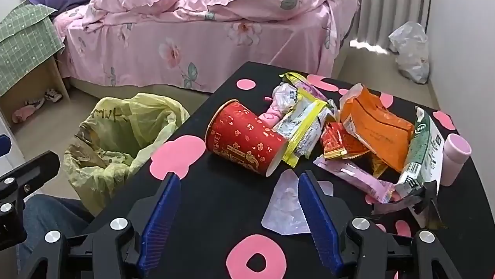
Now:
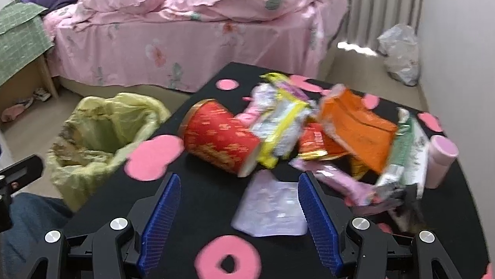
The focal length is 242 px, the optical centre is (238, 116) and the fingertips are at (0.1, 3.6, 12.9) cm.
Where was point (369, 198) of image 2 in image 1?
[388, 196]
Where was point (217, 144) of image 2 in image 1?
[241, 145]
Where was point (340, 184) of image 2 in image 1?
[362, 182]
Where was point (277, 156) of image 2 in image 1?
[298, 155]
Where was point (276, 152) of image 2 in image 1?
[298, 151]
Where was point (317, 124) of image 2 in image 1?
[337, 123]
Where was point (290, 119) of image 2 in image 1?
[311, 119]
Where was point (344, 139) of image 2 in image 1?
[363, 138]
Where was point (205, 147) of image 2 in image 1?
[230, 147]
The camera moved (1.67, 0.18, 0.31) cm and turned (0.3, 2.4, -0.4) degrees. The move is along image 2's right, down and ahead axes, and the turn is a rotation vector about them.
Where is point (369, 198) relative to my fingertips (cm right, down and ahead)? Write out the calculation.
In image 1: (388, 196)
Lens distortion: too large to triangulate
Depth by eye ≈ 24.6 cm
Right of the camera ≈ 15.6 cm
Down from the camera ≈ 9.8 cm
From the fingertips = (right, down, depth) − fingertips = (15.6, 9.8, 24.6) − (0.1, 3.6, 12.9) = (15.5, 6.2, 11.7) cm
Would the fingertips close on that exact spot? no
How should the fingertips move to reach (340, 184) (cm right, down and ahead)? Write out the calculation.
In image 1: (362, 182)
Lens distortion: too large to triangulate
Depth by eye ≈ 26.1 cm
Right of the camera ≈ 12.0 cm
Down from the camera ≈ 8.1 cm
From the fingertips = (right, down, depth) − fingertips = (12.0, 8.1, 26.1) − (0.1, 3.6, 12.9) = (11.9, 4.5, 13.2) cm
Would the fingertips close on that exact spot? no
